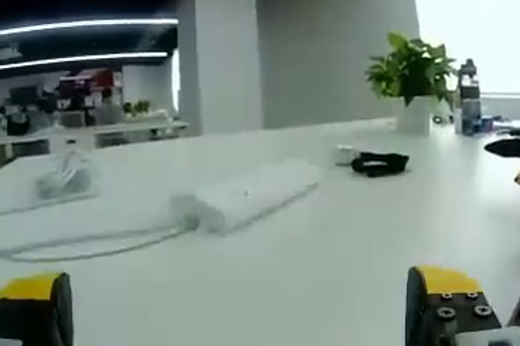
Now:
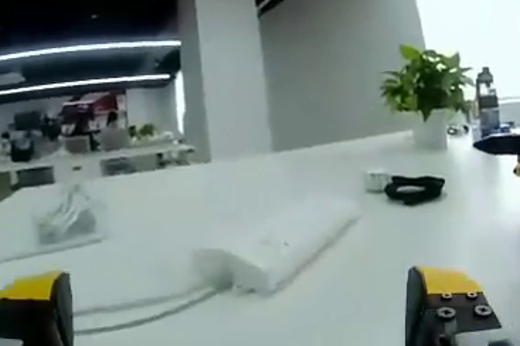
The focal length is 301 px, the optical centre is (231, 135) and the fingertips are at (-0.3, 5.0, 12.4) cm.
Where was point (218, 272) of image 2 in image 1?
[188, 215]
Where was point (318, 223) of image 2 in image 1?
[281, 183]
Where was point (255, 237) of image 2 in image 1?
[222, 188]
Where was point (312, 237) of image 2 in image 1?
[272, 192]
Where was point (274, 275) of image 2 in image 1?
[232, 219]
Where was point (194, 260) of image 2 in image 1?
[170, 205]
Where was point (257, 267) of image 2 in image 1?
[218, 211]
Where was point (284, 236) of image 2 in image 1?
[246, 188]
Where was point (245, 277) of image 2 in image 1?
[208, 218]
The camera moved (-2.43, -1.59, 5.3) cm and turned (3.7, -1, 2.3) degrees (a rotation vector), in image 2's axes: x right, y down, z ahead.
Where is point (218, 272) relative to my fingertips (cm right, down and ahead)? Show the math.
In image 1: (188, 215)
Lens distortion: too large to triangulate
Depth ≈ 24.1 cm
Right of the camera ≈ -1.1 cm
Down from the camera ≈ 11.9 cm
Offset = (right, down, depth) - fingertips = (-1.1, 11.9, 24.1) - (-0.3, 5.0, 12.4) = (-0.8, 6.9, 11.7) cm
Between the fingers? no
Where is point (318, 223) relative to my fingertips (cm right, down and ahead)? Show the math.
In image 1: (281, 183)
Lens distortion: too large to triangulate
Depth ≈ 31.0 cm
Right of the camera ≈ 9.5 cm
Down from the camera ≈ 9.7 cm
Offset = (right, down, depth) - fingertips = (9.5, 9.7, 31.0) - (-0.3, 5.0, 12.4) = (9.8, 4.7, 18.6) cm
Between the fingers? no
